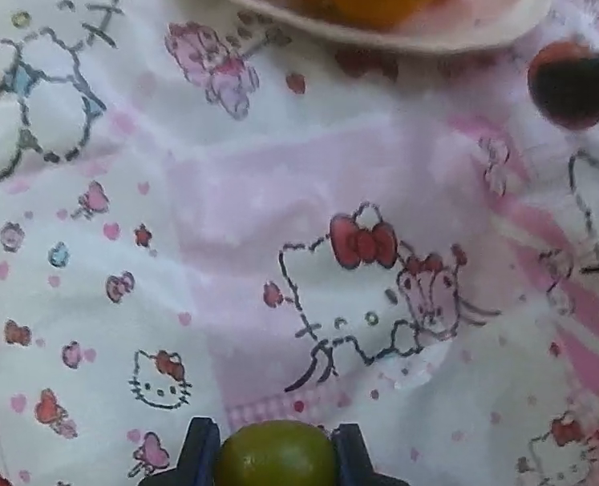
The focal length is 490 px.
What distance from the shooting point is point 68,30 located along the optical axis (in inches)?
6.55

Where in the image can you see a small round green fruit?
[273,479]

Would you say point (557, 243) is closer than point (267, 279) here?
No

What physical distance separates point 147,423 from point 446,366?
0.317 feet

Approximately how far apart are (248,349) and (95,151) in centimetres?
8.4

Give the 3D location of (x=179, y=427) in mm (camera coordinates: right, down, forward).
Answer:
(-34, 53, 132)

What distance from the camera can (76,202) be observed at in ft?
0.491

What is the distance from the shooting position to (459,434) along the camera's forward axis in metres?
0.143

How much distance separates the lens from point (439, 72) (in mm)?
202

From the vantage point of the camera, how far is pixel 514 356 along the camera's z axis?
156mm

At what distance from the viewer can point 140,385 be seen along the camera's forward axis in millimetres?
133

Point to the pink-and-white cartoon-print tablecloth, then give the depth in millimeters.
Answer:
[188, 214], 158 millimeters

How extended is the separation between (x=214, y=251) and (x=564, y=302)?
128 millimetres

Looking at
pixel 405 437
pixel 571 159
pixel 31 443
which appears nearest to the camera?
pixel 31 443

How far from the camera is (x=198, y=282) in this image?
0.150 m

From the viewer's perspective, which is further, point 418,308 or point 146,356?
point 418,308

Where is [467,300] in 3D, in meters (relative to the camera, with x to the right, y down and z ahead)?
(0.060, 0.019, 0.167)

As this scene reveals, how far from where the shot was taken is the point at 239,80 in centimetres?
18.0

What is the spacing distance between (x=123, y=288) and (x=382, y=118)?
116 mm
